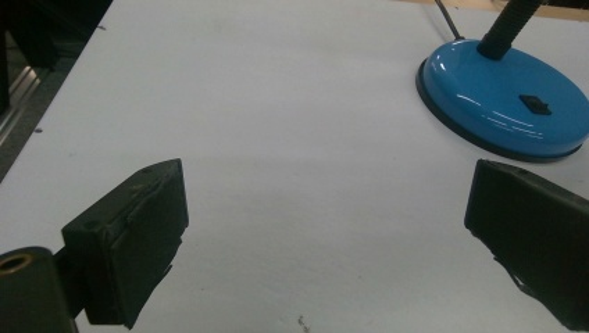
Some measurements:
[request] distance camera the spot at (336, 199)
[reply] 18.4 cm
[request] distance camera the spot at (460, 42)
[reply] 28.5 cm
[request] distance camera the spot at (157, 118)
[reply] 20.5 cm
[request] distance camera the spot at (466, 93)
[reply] 23.4 cm
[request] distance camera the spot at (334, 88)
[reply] 25.4 cm
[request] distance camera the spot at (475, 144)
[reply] 23.3 cm
